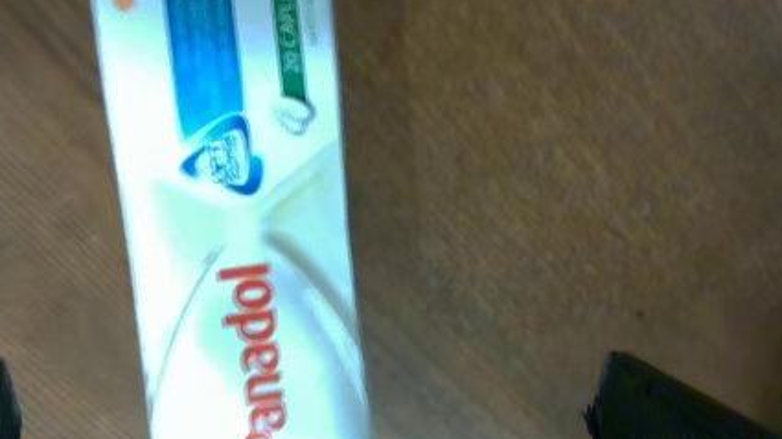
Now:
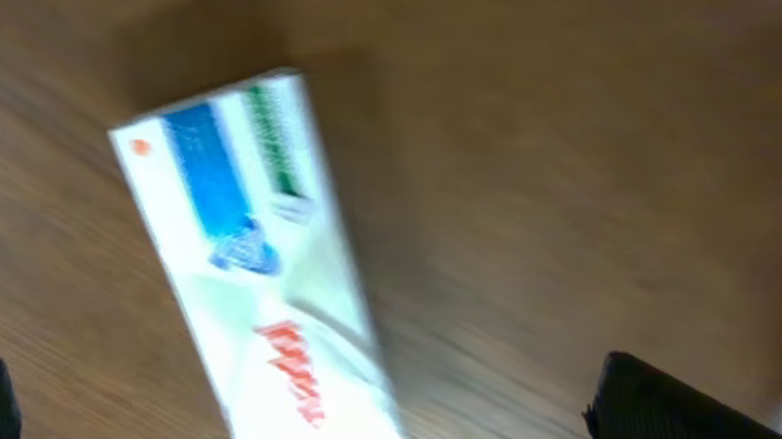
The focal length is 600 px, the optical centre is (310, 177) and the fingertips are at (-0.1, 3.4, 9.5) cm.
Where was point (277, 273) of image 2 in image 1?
[261, 197]
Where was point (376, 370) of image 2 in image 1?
[352, 346]
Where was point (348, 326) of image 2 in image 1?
[333, 282]
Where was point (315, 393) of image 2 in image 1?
[272, 369]
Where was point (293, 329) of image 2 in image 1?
[264, 276]
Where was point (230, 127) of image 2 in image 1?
[239, 0]
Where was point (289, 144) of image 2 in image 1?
[304, 36]
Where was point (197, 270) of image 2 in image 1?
[163, 177]
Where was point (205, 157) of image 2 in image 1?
[202, 28]
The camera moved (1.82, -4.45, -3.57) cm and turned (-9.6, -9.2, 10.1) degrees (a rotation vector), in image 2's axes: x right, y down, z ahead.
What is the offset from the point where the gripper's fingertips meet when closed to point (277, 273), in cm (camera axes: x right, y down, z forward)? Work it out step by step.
In image 1: (261, 197)
Lens distortion: small
Corrected for the turn = (261, 197) rotated by (9.6, 9.2, -10.1) degrees = (353, 96)
Parallax in y = 96 - 273 = -177 px
Pixels from centre = 96 - 177 = -81 px
Depth = (focal length · move down - pixels from centre · move ahead) / parallax = (600 · (-4.45) - (-81) · (-3.57)) / (-177) = (-2670 - 289.17) / (-177) = -2959.17 / (-177) = 16.7 cm
Right of the camera = (x - centre x) · depth / focal length = (277 - 310) · 16.7 / 600 = -0.9 cm
Down from the camera = (y - centre y) · depth / focal length = (273 - 177) · 16.7 / 600 = 2.7 cm
From the fingertips = (right, down, depth) - fingertips = (-0.9, 2.7, 16.7) - (-0.1, 3.4, 9.5) = (-0.8, -0.7, 7.2) cm
Would the fingertips close on that exact spot? no
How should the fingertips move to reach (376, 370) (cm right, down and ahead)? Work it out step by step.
In image 1: (352, 346)
Lens distortion: small
Corrected for the turn = (352, 346) rotated by (9.6, 9.2, -10.1) degrees = (468, 227)
Parallax in y = 227 - 370 = -143 px
Pixels from centre = 227 - 177 = 50 px
Depth = (focal length · move down - pixels from centre · move ahead) / parallax = (600 · (-4.45) - 50 · (-3.57)) / (-143) = (-2670 - (-178.5)) / (-143) = -2491.5 / (-143) = 17.4 cm
Right of the camera = (x - centre x) · depth / focal length = (376 - 310) · 17.4 / 600 = 1.9 cm
Down from the camera = (y - centre y) · depth / focal length = (370 - 177) · 17.4 / 600 = 5.6 cm
From the fingertips = (right, down, depth) - fingertips = (1.9, 5.6, 17.4) - (-0.1, 3.4, 9.5) = (2.0, 2.2, 7.9) cm
Would the fingertips close on that exact spot? no
